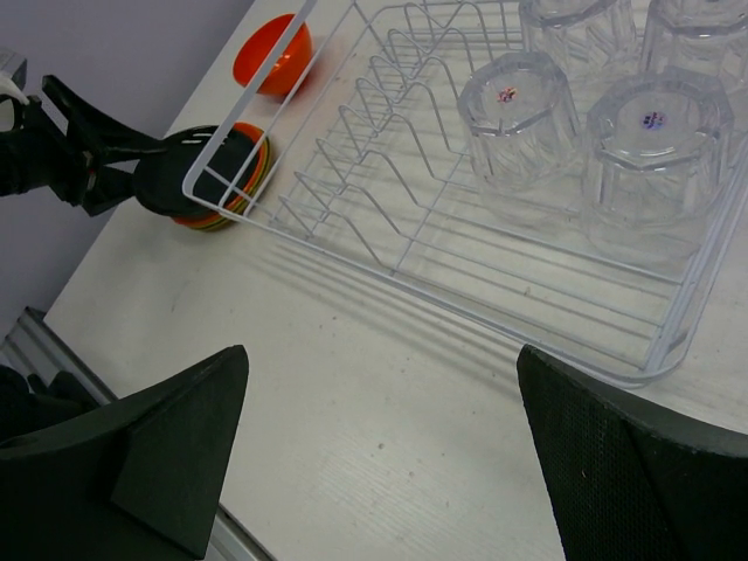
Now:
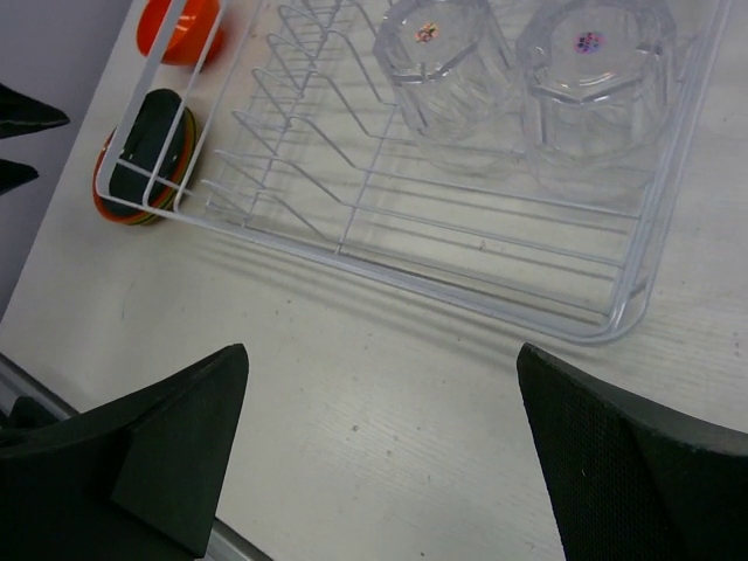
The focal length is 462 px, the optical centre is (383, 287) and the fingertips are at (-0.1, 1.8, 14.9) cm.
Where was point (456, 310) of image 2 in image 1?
[494, 346]
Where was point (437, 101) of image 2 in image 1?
[507, 154]
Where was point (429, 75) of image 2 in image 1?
[505, 130]
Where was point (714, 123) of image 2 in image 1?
out of view
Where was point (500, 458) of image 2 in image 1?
[520, 494]
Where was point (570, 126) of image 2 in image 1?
[627, 193]
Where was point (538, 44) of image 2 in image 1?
[607, 117]
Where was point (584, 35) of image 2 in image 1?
[650, 114]
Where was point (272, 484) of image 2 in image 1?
[291, 489]
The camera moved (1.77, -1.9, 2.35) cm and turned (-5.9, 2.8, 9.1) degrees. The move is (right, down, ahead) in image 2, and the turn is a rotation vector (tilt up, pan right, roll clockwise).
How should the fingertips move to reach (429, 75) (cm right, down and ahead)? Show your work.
In image 1: (505, 130)
Lens distortion: small
Corrected for the turn = (505, 130) rotated by (5.9, -2.8, -9.1) degrees = (455, 61)
Disparity in x = 455 − 429 = 26 px
Pixels from centre = 455 − 383 = 72 px
Depth = (focal length × move right − pixels from centre × move ahead) ÷ disparity = (462 × 1.77 − 72 × 2.35) ÷ 26 = (817.74 − 169.2) ÷ 26 = 648.54 ÷ 26 = 24.9 cm
Right of the camera = (x − centre x) × depth ÷ focal length = (429 − 383) × 24.9 ÷ 462 = 2.5 cm
Down from the camera = (y − centre y) × depth ÷ focal length = (75 − 287) × 24.9 ÷ 462 = -11.4 cm
From the fingertips = (right, down, depth) − fingertips = (2.5, -11.4, 24.9) − (-0.1, 1.8, 14.9) = (2.6, -13.2, 10.0) cm
If I closed now, would that point be between the fingertips? no
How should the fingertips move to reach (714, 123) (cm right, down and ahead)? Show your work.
In image 1: out of view, so can't triangulate
Depth ≈ 27.3 cm
Right of the camera ≈ 19.9 cm
Down from the camera ≈ -9.9 cm
From the fingertips = (right, down, depth) − fingertips = (19.9, -9.9, 27.3) − (-0.1, 1.8, 14.9) = (20.0, -11.7, 12.4) cm
If I closed now, would that point be between the fingertips? no
